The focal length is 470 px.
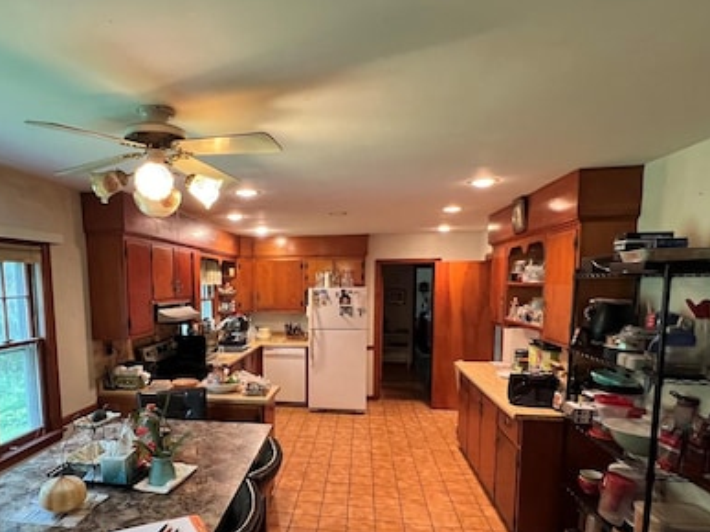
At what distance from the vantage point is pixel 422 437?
496 cm

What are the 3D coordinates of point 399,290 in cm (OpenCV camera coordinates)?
(74, 55, 923)

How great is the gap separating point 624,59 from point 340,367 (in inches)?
182

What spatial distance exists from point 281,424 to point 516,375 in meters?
2.90

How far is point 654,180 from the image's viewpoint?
2.96 metres

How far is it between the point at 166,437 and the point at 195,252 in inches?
118

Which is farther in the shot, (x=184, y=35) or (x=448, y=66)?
(x=448, y=66)

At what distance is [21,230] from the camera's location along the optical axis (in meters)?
2.50

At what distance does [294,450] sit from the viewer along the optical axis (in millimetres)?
4355

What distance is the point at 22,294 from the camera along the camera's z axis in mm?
2632

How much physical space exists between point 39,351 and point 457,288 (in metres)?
4.78

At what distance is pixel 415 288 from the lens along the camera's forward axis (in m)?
8.98

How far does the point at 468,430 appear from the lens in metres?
4.29

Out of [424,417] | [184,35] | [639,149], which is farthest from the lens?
[424,417]

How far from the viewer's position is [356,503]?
11.0 ft

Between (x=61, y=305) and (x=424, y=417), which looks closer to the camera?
(x=61, y=305)

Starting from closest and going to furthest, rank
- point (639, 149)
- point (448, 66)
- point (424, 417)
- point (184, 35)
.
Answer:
point (184, 35)
point (448, 66)
point (639, 149)
point (424, 417)

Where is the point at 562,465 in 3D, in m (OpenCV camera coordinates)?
(1.23, 1.24, 2.98)

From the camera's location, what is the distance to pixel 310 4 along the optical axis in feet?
3.92

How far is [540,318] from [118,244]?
318 centimetres

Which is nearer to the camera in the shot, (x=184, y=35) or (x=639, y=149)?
(x=184, y=35)

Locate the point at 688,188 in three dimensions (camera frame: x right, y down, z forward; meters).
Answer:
(1.58, -0.34, 2.70)

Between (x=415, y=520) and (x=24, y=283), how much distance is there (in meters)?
3.06
